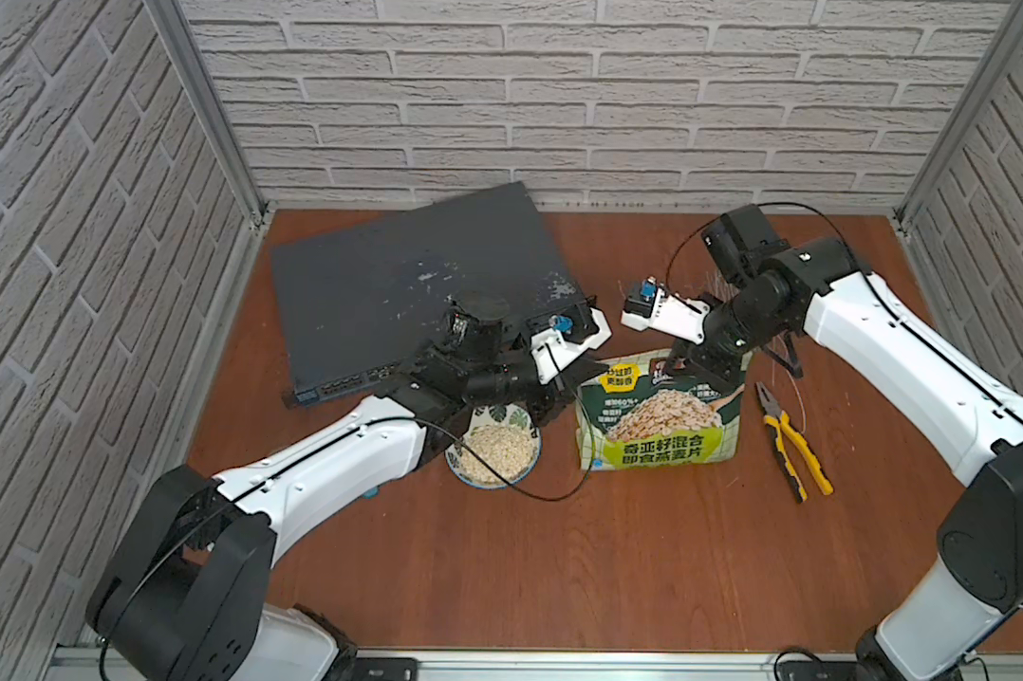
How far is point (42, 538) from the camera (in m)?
0.755
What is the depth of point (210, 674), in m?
0.436
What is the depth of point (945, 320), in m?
1.145
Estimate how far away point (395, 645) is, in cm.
79.6
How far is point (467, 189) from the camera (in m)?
1.227
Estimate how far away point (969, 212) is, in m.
1.105
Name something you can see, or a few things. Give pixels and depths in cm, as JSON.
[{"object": "yellow black pliers", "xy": [779, 424], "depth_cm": 95.4}]
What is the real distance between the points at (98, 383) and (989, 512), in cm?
92.7
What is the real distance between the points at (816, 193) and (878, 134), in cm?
15.0
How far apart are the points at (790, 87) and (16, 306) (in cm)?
105.1
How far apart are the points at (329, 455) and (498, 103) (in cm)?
71.5
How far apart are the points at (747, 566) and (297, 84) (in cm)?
94.4
